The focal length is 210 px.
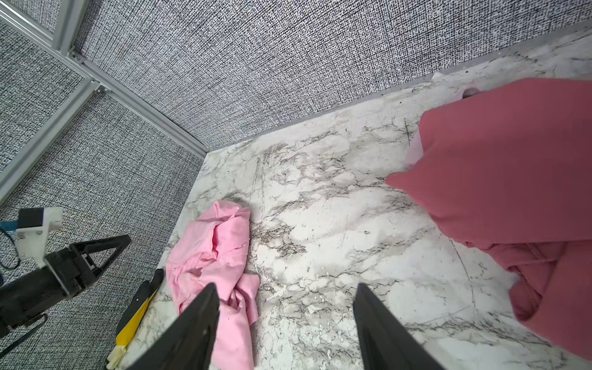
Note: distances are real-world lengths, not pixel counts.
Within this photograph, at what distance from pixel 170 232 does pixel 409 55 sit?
0.88 metres

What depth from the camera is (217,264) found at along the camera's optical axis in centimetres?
44.2

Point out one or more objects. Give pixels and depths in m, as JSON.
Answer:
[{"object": "rose-red cloth", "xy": [496, 176], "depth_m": 0.190}]

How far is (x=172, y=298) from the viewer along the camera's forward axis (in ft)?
1.71

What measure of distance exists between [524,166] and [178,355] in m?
0.27

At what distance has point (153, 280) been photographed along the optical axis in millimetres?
600

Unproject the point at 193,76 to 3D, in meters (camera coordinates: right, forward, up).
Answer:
(-0.264, 0.584, 0.267)

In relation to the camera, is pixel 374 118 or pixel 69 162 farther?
pixel 69 162

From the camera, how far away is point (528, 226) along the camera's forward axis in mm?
179

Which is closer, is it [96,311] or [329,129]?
[329,129]

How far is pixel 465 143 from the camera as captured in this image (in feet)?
0.67

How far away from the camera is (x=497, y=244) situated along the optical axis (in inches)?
8.02

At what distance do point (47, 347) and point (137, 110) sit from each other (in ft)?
2.15

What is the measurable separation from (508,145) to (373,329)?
0.21m

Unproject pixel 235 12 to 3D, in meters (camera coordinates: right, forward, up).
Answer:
(-0.105, 0.420, 0.314)

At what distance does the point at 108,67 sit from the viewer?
0.61 metres

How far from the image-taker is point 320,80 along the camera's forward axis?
0.50 m

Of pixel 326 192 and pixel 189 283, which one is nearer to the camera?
pixel 326 192
